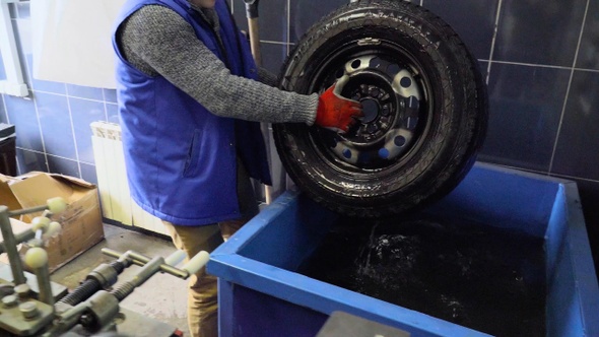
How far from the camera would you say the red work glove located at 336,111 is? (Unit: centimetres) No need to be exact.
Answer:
216 centimetres.
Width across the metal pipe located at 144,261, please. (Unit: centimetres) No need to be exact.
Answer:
2 centimetres.
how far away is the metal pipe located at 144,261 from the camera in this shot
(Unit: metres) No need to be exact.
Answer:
1.47 metres.
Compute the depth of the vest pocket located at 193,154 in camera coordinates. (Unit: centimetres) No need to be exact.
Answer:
222 centimetres.
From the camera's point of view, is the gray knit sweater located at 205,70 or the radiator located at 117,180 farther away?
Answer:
The radiator.
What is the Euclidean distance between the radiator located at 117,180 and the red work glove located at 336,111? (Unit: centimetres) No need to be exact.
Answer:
167 centimetres.
